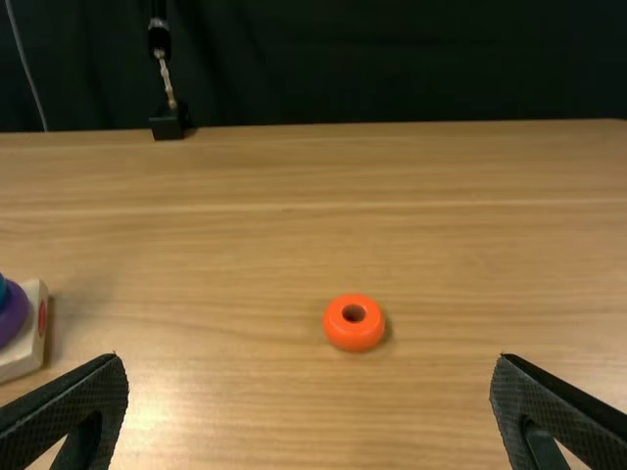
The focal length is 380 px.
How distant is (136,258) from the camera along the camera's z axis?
1.177 feet

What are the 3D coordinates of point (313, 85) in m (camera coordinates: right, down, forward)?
(0.012, -0.269, 0.676)

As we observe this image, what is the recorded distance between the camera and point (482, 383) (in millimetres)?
245

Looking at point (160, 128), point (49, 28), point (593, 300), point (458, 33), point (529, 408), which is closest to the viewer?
point (529, 408)

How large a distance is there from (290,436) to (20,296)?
0.220 metres

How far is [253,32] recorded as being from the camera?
637mm

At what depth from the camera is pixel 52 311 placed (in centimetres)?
30.9

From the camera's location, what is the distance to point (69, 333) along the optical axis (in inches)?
11.43

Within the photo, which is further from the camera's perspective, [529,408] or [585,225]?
[585,225]

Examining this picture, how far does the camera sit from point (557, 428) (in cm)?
6.9

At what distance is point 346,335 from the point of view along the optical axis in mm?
257

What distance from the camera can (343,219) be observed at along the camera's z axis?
1.296ft

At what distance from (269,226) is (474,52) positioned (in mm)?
483

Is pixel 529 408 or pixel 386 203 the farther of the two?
pixel 386 203

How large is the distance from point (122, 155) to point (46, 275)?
0.825 feet

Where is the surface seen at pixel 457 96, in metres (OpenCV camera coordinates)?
(0.260, -0.245, 0.657)

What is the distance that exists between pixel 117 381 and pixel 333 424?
0.169 meters
